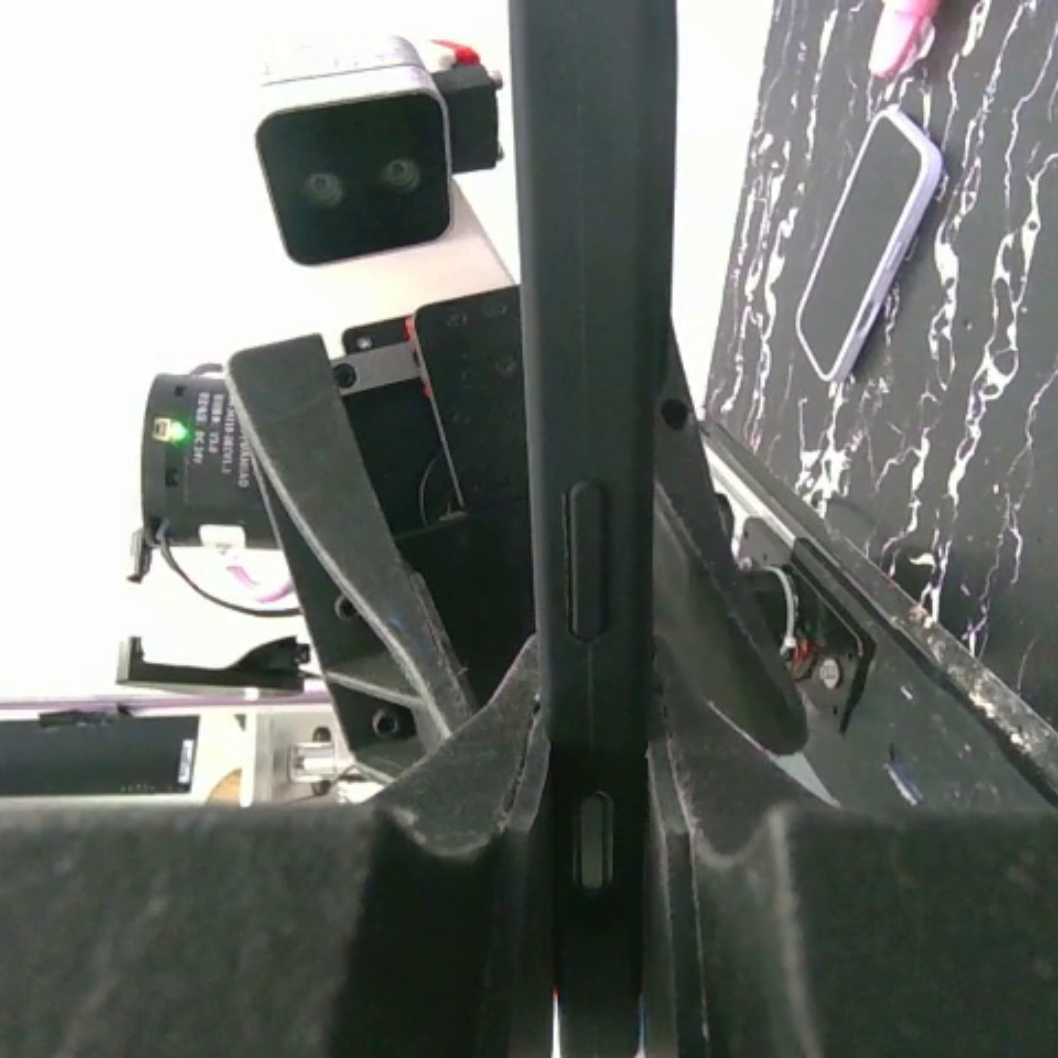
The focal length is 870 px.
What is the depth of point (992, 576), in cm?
41.3
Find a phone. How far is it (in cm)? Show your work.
Pixel: (893, 181)
Opposite edges: (815, 371), (915, 126)
Size in pixels = √((915 − 815)² + (371 − 126)²) = 265 px
Real size ≈ 15.8 cm
Distance = focal length × real size / size in pixels = 870 × 15.8 / 265 = 51.9 cm
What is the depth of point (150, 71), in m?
0.65
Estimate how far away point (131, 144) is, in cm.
66.6
